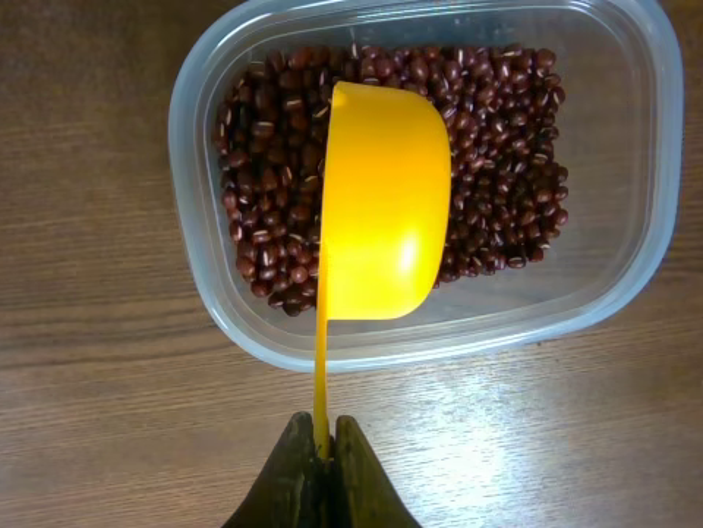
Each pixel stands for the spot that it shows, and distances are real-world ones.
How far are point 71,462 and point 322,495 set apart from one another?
0.213m

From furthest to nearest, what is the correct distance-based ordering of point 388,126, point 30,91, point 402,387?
point 402,387 > point 30,91 > point 388,126

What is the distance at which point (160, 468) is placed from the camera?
0.774ft

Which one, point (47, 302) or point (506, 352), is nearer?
point (47, 302)

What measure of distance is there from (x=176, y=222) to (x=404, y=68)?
117mm

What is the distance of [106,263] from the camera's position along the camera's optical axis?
8.23 inches

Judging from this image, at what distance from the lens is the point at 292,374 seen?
0.236 meters

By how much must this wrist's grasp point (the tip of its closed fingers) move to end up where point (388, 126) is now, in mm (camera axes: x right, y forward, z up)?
(14, 23, 68)

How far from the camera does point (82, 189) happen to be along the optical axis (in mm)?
200

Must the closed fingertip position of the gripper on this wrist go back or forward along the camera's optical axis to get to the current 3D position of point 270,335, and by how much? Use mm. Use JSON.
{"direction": "forward", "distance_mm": 61}

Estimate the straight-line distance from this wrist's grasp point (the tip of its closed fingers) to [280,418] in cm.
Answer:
15.5

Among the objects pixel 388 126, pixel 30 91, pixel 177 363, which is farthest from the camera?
pixel 177 363

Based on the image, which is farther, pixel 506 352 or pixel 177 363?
pixel 506 352

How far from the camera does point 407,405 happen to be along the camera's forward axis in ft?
0.821

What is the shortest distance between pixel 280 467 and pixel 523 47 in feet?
0.585

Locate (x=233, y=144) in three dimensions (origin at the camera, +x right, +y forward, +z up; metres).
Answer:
(-0.039, 0.154, 0.039)

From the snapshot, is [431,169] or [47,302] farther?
[47,302]

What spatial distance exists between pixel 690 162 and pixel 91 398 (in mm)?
317

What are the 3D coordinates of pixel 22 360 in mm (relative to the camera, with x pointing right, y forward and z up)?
(-153, 212, -45)

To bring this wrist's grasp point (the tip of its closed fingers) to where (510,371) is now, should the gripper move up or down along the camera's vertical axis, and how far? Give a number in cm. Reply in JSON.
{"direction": "down", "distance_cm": 2.2}

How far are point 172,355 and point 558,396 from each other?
0.672ft

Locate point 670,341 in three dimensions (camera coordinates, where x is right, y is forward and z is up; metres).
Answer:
(0.175, 0.267, -0.042)

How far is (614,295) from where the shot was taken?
168 mm

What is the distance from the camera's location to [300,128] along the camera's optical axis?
0.157 metres

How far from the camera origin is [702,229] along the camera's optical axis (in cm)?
25.4

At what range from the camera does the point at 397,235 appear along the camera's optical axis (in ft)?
0.377
